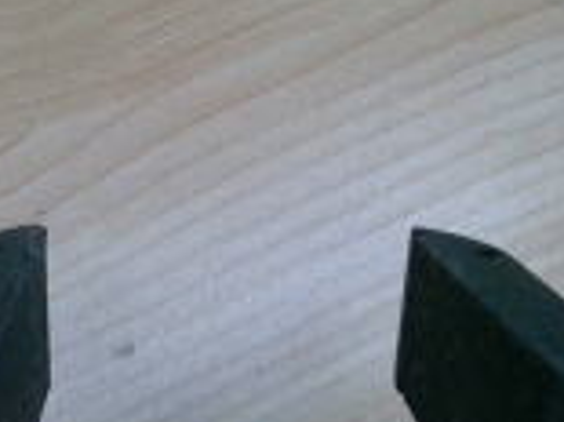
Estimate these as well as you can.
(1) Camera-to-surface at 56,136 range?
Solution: 6.7 inches
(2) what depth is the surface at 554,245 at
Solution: 6.9 inches
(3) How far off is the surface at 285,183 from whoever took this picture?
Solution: 6.8 inches
